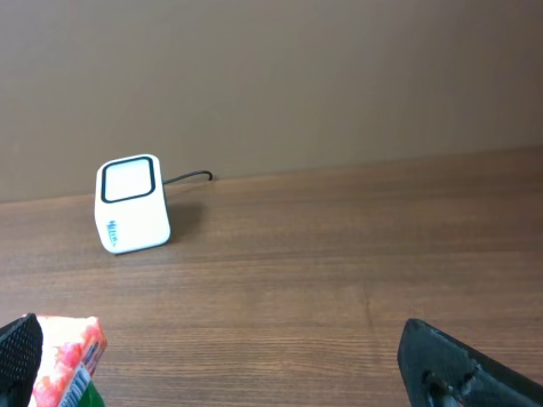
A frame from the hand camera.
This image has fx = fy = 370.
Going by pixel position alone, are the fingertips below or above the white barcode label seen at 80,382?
above

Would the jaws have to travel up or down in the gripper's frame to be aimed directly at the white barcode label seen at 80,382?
down

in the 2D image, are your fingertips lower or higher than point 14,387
higher

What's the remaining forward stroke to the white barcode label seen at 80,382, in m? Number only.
0.063

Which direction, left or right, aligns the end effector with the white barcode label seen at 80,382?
left

